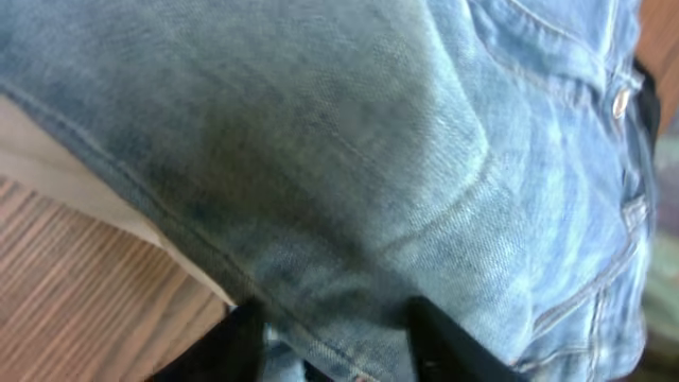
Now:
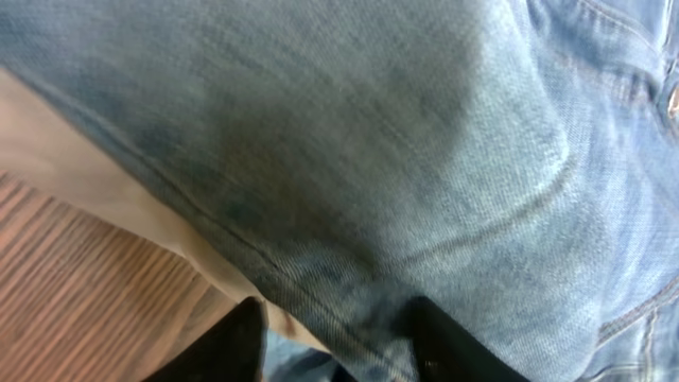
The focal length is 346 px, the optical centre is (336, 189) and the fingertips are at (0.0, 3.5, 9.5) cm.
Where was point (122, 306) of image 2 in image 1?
[104, 294]
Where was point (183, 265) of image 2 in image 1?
[161, 256]
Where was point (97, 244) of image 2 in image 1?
[78, 236]
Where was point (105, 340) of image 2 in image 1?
[87, 326]
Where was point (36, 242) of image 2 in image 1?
[19, 235]
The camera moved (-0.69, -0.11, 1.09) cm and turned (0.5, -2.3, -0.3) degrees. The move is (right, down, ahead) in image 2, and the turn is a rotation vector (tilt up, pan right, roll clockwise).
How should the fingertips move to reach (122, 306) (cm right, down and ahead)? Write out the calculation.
Match in image 1: (104, 294)
Lens distortion: small, but there's too little parallax to triangulate reliably
Estimated depth ~ 13.0 cm
Right of the camera = (x - centre x) * depth / focal length = (122 - 336) * 13.0 / 346 = -8.0 cm
Down from the camera = (y - centre y) * depth / focal length = (306 - 189) * 13.0 / 346 = 4.4 cm
From the fingertips = (right, down, depth) - fingertips = (-8.0, 4.4, 13.0) - (0.0, 3.5, 9.5) = (-8.0, 0.9, 3.5) cm
Would the fingertips close on that exact spot? no
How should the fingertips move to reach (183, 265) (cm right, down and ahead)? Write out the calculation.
Match in image 1: (161, 256)
Lens distortion: small
Corrected for the turn = (161, 256) rotated by (-0.5, 2.3, 0.3) degrees = (177, 257)
Disparity in y = 257 - 265 = -8 px, too small to triangulate
Estimated depth ~ 13.6 cm
Right of the camera = (x - centre x) * depth / focal length = (183 - 336) * 13.6 / 346 = -6.0 cm
Down from the camera = (y - centre y) * depth / focal length = (265 - 189) * 13.6 / 346 = 3.0 cm
From the fingertips = (right, down, depth) - fingertips = (-6.0, 3.0, 13.6) - (0.0, 3.5, 9.5) = (-6.0, -0.5, 4.1) cm
Would the fingertips close on that exact spot? no
